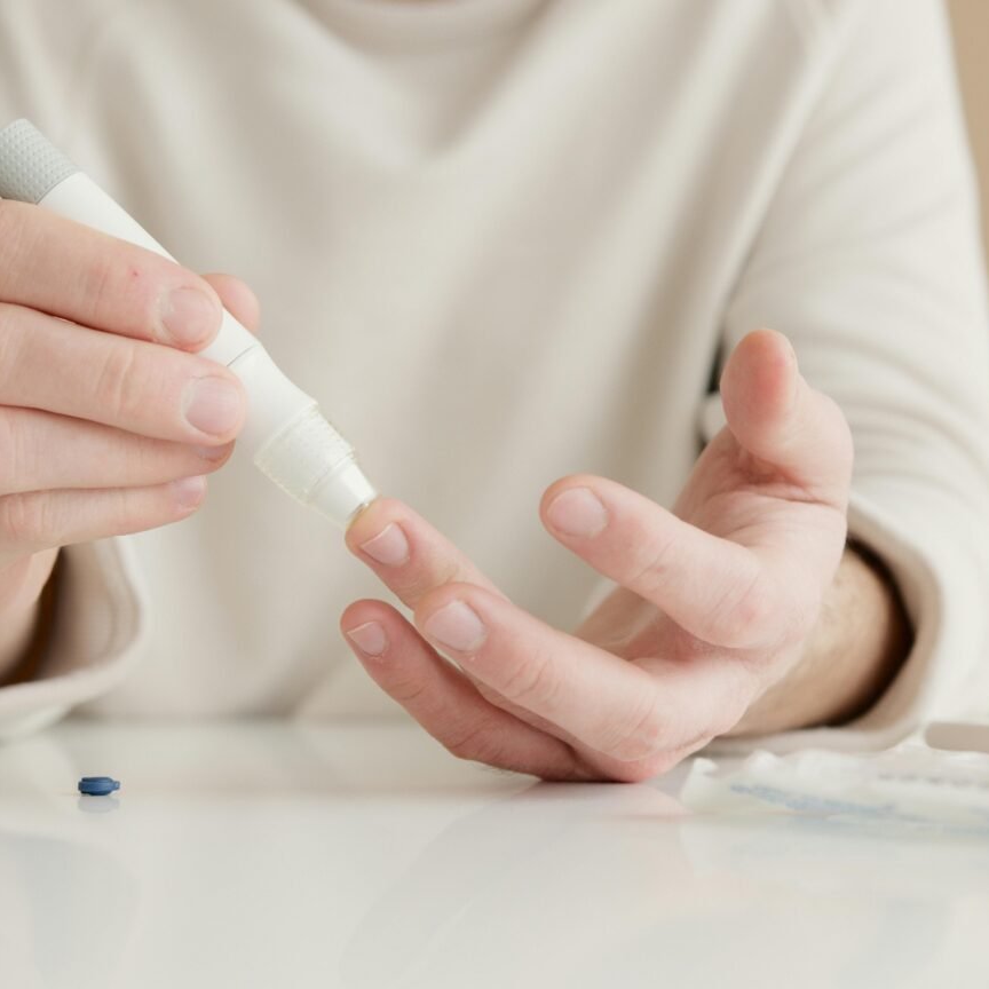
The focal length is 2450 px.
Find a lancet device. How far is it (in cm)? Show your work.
Pixel: (270, 392)
Endpoints: (2, 131), (362, 507)
Apparent size = sqrt((362 - 2)**2 + (507 - 131)**2) = 521 px
Real size ~ 10.8 cm
Depth = focal length * real size / apparent size = 2450 * 10.8 / 521 = 50.8 cm
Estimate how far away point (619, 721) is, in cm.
50.3
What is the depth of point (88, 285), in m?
0.491
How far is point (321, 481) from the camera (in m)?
0.509
